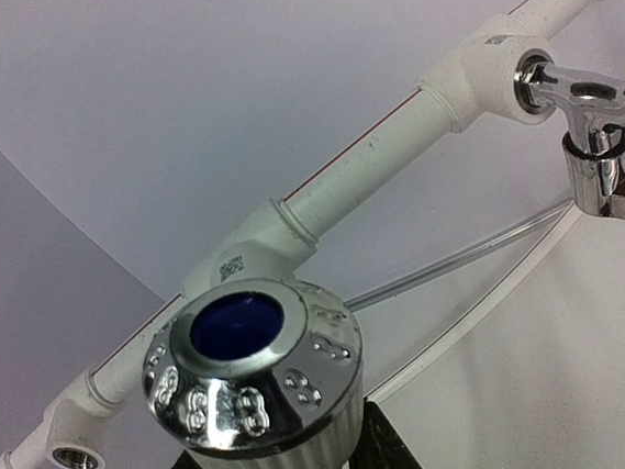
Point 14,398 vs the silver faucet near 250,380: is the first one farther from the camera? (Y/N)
Y.
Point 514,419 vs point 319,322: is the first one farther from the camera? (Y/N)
Y.
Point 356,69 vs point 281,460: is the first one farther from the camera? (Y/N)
Y.
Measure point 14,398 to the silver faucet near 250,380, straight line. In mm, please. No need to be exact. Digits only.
711
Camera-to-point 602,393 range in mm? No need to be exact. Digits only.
314
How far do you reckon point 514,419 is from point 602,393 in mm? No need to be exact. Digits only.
111
